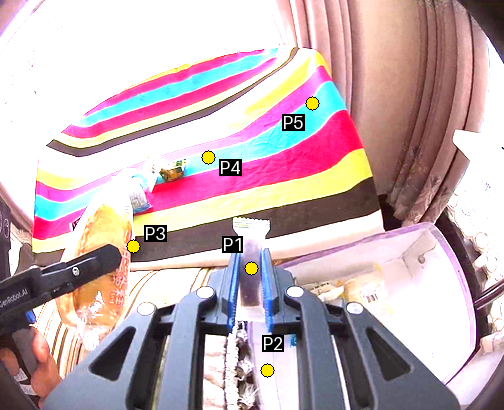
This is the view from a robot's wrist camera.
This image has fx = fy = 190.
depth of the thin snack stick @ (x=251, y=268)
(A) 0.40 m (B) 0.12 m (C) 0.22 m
B
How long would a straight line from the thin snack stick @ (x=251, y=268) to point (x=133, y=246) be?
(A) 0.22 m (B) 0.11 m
A
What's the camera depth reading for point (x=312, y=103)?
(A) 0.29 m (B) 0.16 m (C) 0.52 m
A
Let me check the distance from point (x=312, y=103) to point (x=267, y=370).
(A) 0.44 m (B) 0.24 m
A
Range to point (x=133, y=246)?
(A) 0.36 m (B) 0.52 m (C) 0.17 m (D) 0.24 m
D
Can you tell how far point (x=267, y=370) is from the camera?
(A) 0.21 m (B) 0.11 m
A
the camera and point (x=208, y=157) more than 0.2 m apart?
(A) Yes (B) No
A
